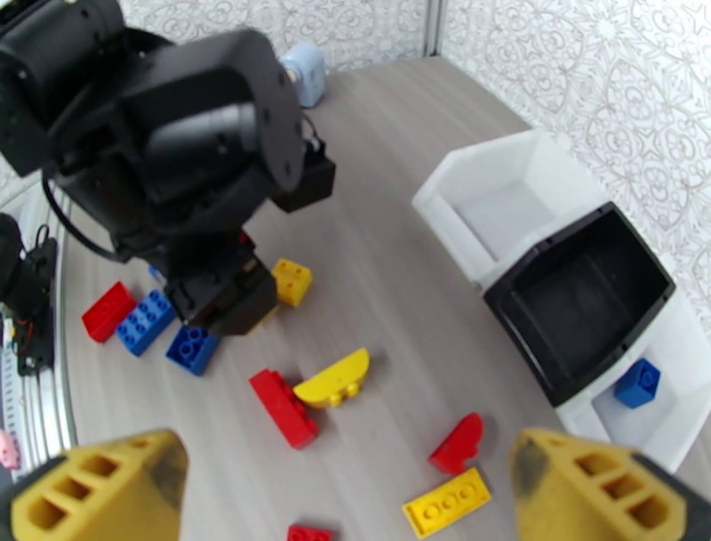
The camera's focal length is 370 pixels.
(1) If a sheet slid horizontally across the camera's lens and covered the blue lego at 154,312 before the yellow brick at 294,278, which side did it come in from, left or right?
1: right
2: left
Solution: 2: left
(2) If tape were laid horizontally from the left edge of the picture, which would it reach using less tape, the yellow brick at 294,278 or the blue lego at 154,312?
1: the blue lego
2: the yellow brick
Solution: 1: the blue lego
